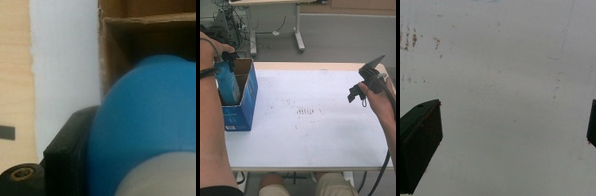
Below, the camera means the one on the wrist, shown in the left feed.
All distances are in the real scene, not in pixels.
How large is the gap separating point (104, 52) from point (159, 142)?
0.120 metres

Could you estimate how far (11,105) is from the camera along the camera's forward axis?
0.416 metres

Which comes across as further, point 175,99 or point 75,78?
point 75,78

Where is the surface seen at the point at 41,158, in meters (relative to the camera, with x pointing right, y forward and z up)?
(-0.087, 0.413, -0.094)

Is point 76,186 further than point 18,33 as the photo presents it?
No

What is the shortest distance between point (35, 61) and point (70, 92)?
0.216ft

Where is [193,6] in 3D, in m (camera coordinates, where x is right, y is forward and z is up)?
(0.117, 0.303, 0.114)

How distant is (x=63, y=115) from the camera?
38.3cm

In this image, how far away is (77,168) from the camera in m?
0.074

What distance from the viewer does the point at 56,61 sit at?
1.220ft

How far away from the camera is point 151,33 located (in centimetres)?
30.6

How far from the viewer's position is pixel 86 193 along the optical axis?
82mm

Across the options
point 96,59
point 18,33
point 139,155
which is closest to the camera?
point 139,155

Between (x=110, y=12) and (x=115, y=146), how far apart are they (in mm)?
152

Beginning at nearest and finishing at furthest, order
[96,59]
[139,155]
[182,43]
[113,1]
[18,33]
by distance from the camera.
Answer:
[139,155], [113,1], [182,43], [96,59], [18,33]

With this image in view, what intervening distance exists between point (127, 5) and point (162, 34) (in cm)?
5.7

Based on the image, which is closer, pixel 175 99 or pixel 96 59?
pixel 175 99

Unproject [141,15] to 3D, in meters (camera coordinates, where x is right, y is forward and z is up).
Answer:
(0.056, 0.320, 0.104)

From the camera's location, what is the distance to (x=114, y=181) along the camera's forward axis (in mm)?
72

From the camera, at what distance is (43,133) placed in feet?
1.316

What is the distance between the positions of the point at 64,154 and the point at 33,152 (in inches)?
14.43

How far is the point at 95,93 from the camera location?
1.194ft

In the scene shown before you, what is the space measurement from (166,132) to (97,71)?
0.294 metres
